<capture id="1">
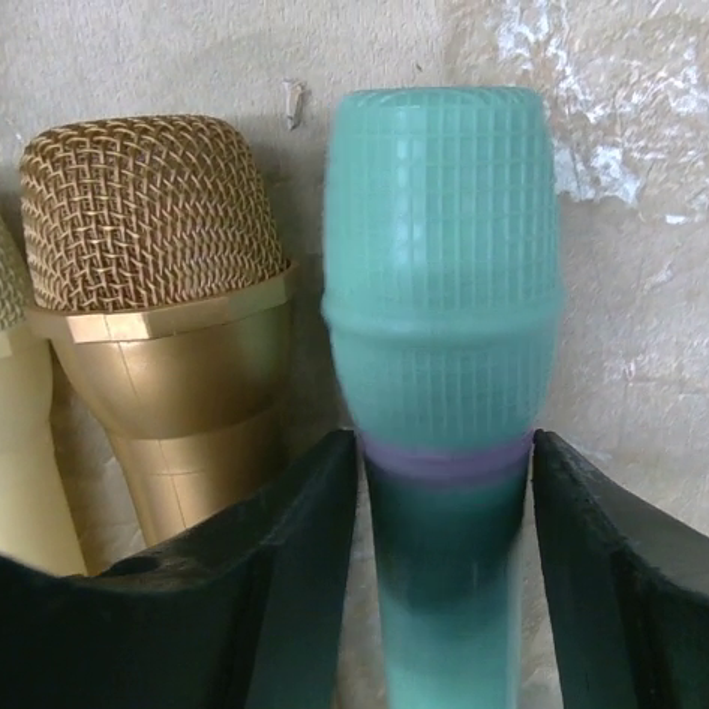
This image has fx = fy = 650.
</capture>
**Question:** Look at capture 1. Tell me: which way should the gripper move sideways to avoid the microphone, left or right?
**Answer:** right

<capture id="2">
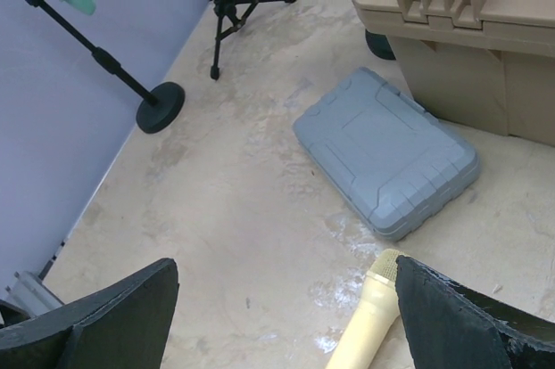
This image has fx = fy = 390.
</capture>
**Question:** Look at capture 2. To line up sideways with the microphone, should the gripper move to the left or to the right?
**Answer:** right

